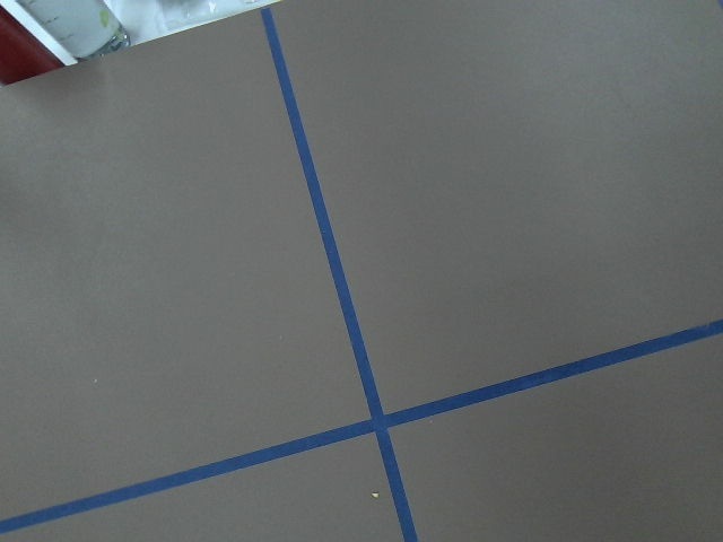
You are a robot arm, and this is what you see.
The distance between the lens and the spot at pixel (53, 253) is 18 in.
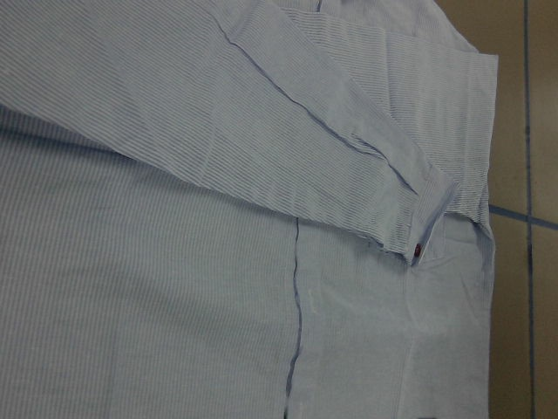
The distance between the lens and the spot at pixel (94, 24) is 11 in.
